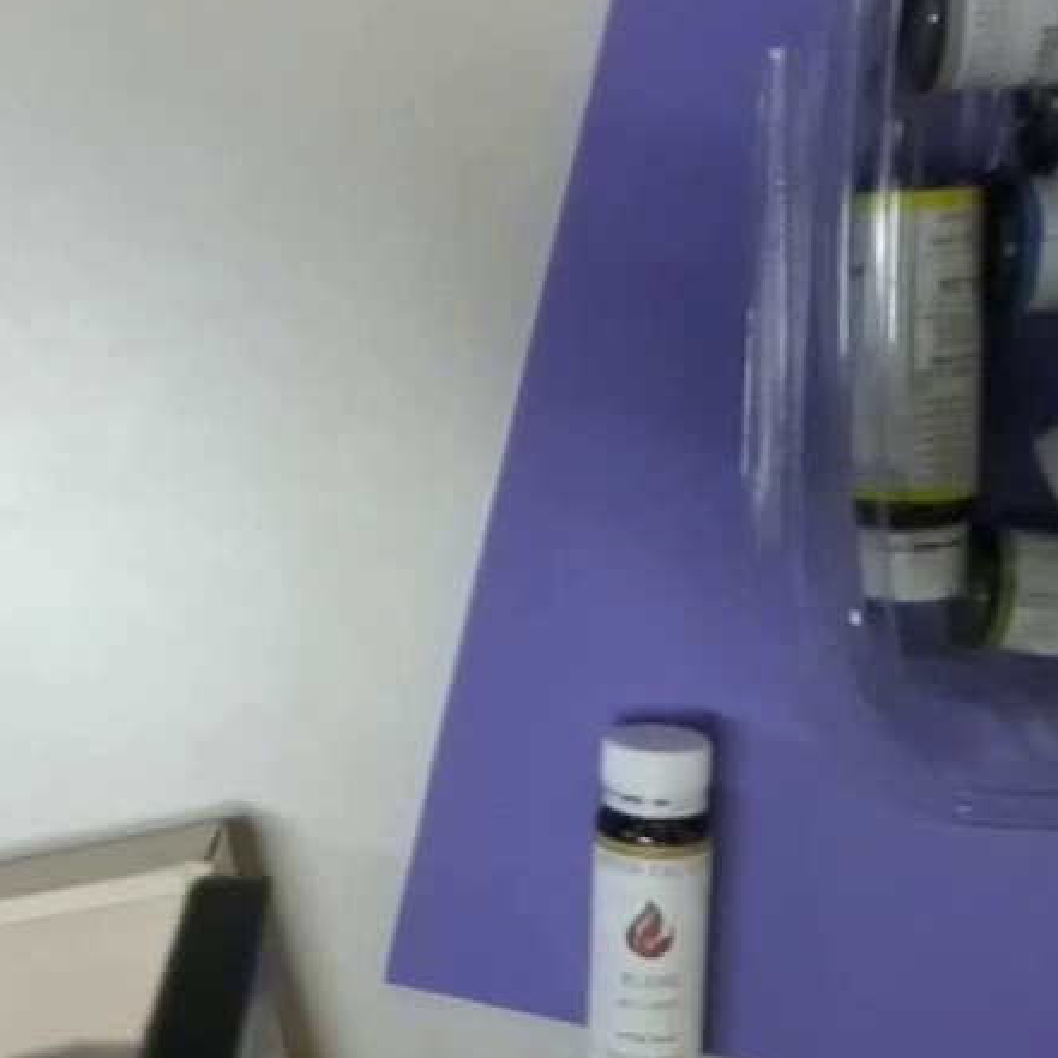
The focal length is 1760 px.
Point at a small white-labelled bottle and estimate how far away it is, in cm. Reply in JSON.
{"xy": [656, 761], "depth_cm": 34.7}
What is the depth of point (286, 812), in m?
0.376
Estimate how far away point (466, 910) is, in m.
0.380
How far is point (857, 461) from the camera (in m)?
0.332
